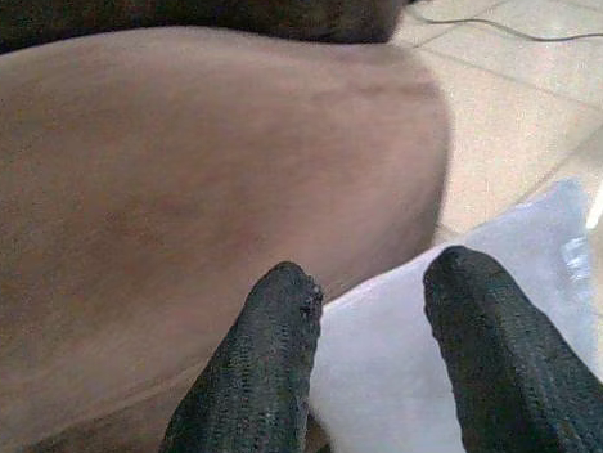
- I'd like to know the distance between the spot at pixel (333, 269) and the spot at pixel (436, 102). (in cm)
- Approximately 23.8 cm.
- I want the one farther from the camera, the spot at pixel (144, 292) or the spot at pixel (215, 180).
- The spot at pixel (215, 180).
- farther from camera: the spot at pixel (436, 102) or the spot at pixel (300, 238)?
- The spot at pixel (436, 102).
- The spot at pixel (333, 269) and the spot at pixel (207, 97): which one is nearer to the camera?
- The spot at pixel (333, 269).
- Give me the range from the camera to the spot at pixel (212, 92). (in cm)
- Approximately 48.0 cm.
